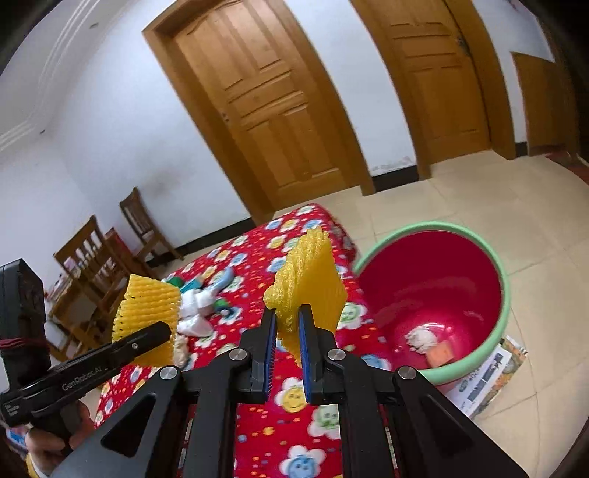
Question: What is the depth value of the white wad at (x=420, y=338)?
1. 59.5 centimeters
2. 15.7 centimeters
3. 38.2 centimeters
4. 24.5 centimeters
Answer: 3.

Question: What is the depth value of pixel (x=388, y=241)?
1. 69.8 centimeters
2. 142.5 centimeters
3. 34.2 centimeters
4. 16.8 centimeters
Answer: 3.

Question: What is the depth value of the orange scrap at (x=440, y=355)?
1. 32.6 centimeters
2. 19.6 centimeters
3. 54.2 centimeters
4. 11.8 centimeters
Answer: 1.

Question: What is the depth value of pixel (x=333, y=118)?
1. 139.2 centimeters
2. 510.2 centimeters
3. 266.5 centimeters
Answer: 1.

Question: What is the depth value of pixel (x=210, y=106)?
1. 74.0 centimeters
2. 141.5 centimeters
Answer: 2.

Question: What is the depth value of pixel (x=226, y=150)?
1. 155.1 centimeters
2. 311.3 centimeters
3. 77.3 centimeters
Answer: 1.

